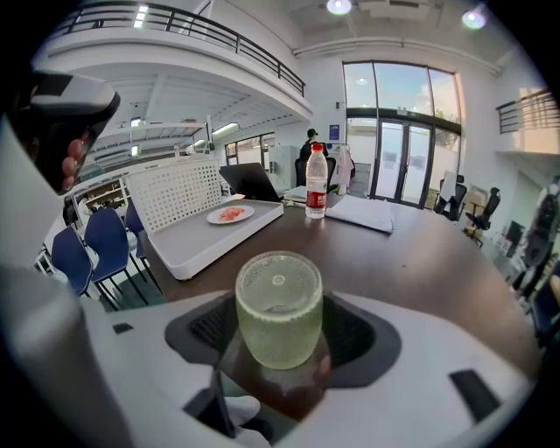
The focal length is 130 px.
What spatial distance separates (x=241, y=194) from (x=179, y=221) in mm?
421

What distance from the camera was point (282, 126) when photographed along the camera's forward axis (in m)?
3.666

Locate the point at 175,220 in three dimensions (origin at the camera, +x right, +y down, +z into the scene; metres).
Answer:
(-0.350, -0.018, 0.370)

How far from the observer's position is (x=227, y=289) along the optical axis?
0.185 meters

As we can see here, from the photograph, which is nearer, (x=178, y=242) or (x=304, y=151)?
(x=178, y=242)

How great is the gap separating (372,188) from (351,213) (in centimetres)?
386.5

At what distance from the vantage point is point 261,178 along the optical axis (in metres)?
0.526

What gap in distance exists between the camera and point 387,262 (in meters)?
0.215

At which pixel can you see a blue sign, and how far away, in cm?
(336, 132), 300.1 cm

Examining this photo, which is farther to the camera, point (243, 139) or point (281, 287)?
point (243, 139)

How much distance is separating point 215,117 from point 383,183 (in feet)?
16.713

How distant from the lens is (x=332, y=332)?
0.070m

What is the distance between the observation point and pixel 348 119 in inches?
111.93

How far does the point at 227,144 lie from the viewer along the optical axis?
16.610ft

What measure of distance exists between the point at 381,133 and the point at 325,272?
432.8 cm

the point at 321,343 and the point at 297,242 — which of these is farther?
the point at 297,242

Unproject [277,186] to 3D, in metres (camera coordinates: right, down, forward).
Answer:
(-0.111, -1.287, 4.181)

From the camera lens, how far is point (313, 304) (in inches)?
2.82
